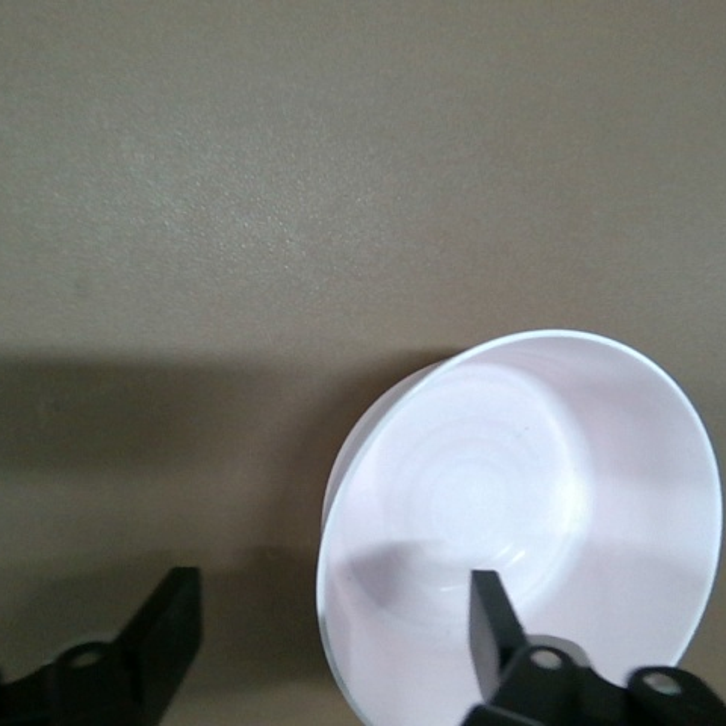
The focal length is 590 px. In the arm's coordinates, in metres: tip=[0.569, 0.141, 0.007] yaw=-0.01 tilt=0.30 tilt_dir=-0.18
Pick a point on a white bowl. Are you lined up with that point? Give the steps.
White bowl: at (540, 457)
Going straight down, the gripper lands at: (334, 588)
Offset right in the image: about 0.077 m
Offset up in the image: about 0.026 m
Image right, in the arm's axes = (cos(yaw), sin(yaw)) = (cos(-0.01), sin(-0.01)) = (1.000, -0.010)
Image up, in the arm's axes = (-sin(yaw), cos(yaw)) = (0.010, 1.000)
Move = offset right * image right + offset up * image up = 0.077 * (1.000, -0.010) + 0.026 * (0.010, 1.000) = (0.077, 0.025) m
New position = tip + move = (0.569, 0.141) + (0.077, 0.025) = (0.646, 0.166) m
Distance to move = sqrt(0.077^2 + 0.025^2) = 0.081 m
Lined up (within 0.02 m)? 0.081 >= 0.02, so no
